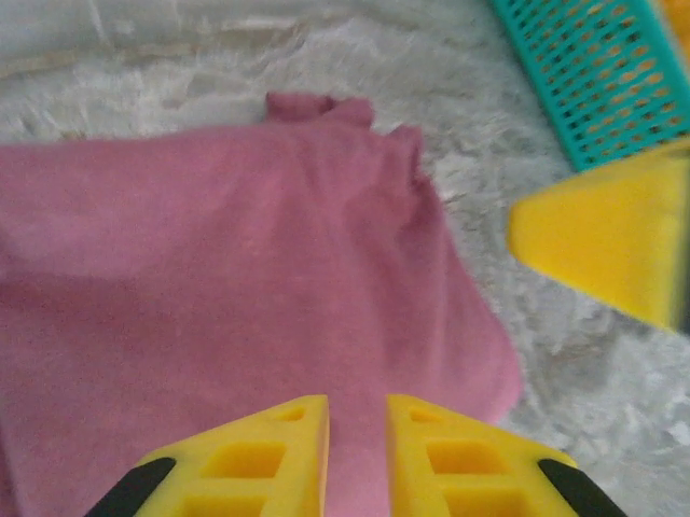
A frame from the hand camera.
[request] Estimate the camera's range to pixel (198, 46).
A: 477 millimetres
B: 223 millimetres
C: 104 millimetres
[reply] B
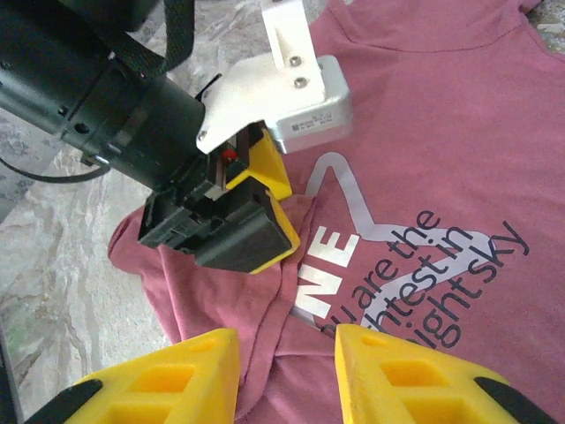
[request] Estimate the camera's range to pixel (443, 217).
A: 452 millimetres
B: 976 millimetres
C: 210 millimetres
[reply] C
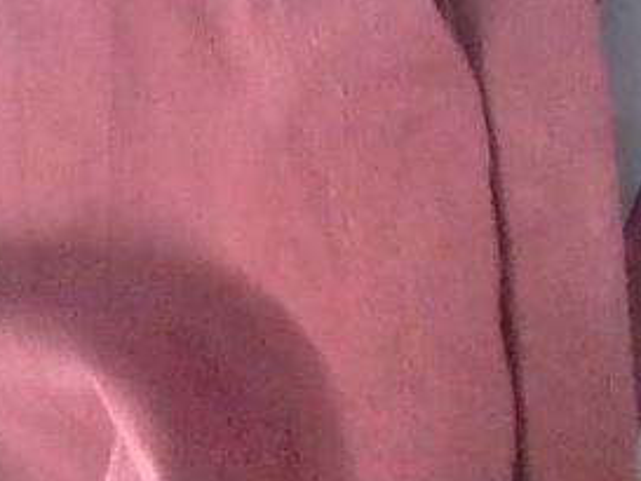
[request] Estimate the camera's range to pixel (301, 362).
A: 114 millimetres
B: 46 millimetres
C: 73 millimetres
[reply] A
